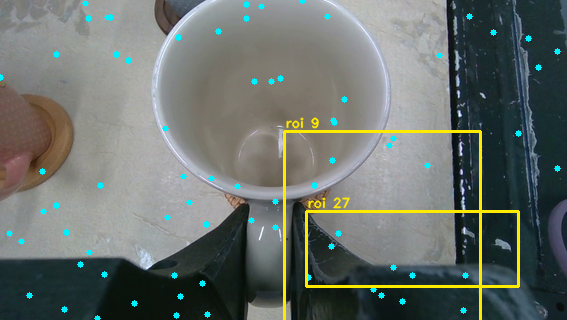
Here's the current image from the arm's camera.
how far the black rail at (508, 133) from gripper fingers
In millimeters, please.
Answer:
~246 millimeters
